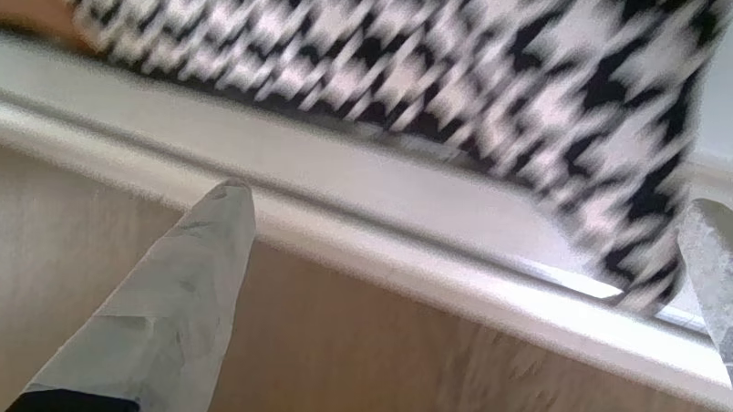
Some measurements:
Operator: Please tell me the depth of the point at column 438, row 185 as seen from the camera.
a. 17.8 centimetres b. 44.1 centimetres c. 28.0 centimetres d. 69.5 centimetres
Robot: c
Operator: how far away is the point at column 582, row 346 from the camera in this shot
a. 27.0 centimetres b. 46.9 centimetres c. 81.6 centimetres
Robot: a
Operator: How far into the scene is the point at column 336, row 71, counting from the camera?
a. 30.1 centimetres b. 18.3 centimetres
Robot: b
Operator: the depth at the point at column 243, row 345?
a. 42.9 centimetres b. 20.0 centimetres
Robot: a
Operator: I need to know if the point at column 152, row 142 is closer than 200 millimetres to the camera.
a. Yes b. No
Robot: b
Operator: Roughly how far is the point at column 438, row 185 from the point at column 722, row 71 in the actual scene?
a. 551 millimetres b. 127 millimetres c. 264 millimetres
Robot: b
